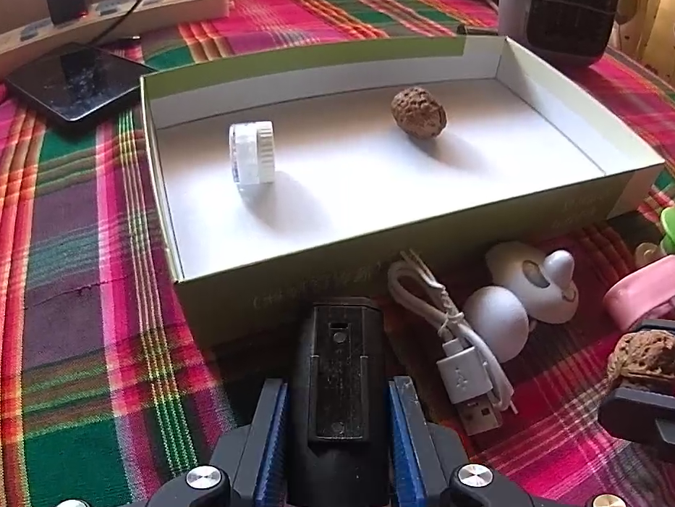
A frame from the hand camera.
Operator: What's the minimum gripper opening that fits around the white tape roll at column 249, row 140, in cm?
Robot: about 1.9 cm
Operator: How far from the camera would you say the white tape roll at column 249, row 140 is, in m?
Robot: about 0.177 m
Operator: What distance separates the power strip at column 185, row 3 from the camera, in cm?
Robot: about 33.1 cm
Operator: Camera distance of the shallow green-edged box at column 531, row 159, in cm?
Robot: about 22.8 cm
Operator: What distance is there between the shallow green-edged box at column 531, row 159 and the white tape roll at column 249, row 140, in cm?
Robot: about 15.4 cm
